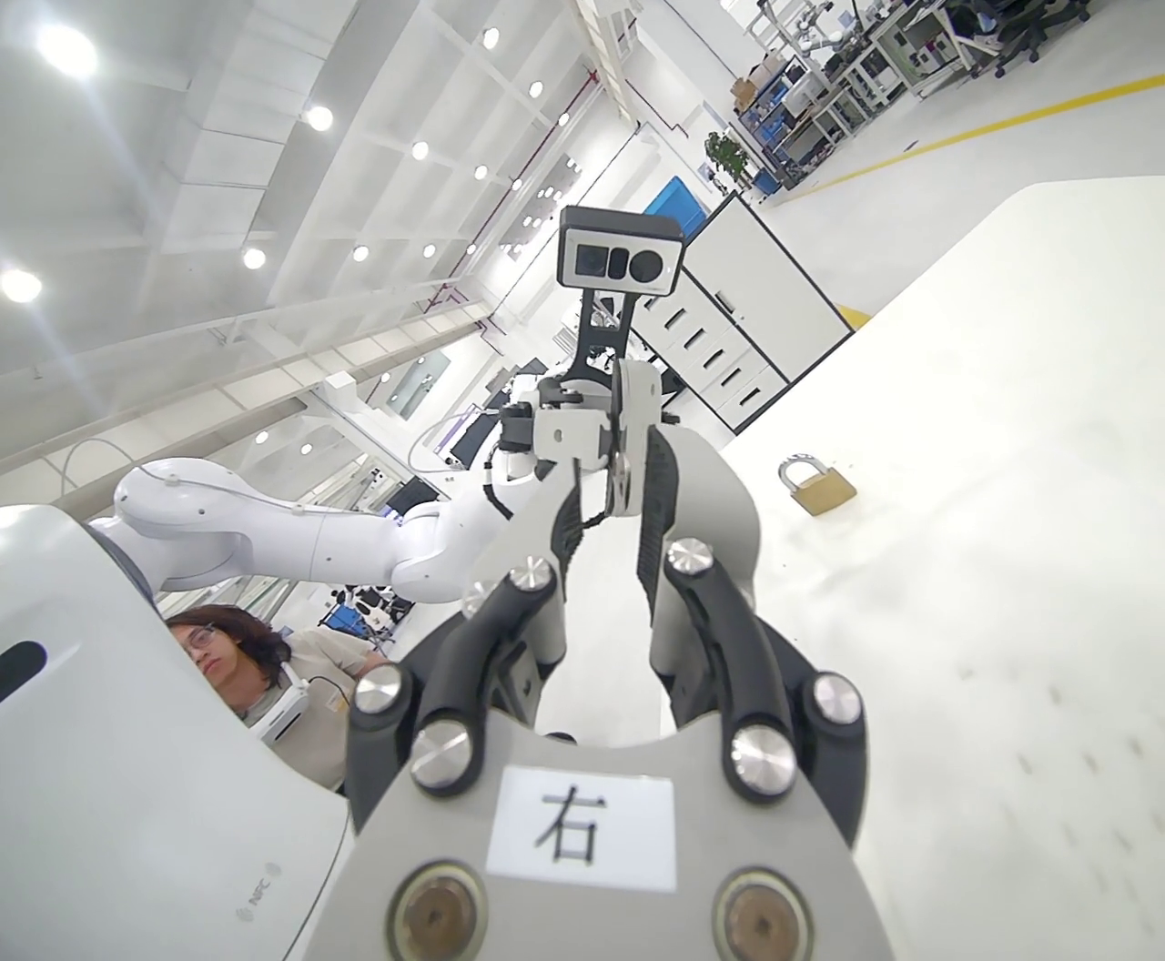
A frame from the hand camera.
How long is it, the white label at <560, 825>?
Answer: 2 cm.
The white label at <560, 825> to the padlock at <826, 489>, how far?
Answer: 37 cm.
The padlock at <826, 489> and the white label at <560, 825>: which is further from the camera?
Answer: The padlock.
